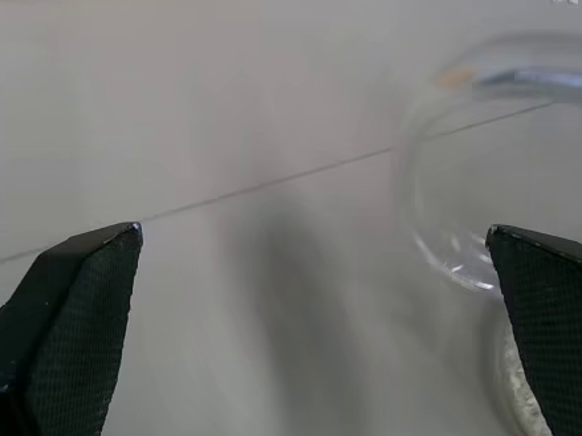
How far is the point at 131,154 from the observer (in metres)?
0.182

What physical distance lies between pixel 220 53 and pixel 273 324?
11.4cm

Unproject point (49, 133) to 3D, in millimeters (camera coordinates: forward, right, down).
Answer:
(188, -90, -32)

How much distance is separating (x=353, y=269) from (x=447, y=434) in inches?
1.97

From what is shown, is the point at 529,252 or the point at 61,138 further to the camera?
the point at 61,138

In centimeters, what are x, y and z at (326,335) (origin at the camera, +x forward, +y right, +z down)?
(14.8, 1.0, 3.3)

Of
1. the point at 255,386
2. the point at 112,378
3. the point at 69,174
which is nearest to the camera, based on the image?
the point at 112,378

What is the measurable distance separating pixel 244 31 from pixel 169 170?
0.074m

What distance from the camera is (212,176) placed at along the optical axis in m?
0.176

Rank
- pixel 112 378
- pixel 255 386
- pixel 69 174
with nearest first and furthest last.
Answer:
pixel 112 378
pixel 255 386
pixel 69 174

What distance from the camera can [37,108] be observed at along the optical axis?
195 mm

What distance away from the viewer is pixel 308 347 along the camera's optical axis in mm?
146

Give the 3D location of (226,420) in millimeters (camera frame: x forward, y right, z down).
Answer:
(135, -17, 52)

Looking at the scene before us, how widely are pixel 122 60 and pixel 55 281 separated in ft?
0.524

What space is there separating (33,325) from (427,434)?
0.105 m

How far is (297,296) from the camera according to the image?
0.505ft

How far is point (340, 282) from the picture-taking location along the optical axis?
0.156 meters

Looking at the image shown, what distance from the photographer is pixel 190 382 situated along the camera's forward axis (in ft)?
0.455

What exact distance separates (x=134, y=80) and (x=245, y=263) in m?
0.093

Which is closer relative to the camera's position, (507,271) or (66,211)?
(507,271)

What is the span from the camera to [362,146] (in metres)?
0.182

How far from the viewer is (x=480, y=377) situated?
0.141 meters
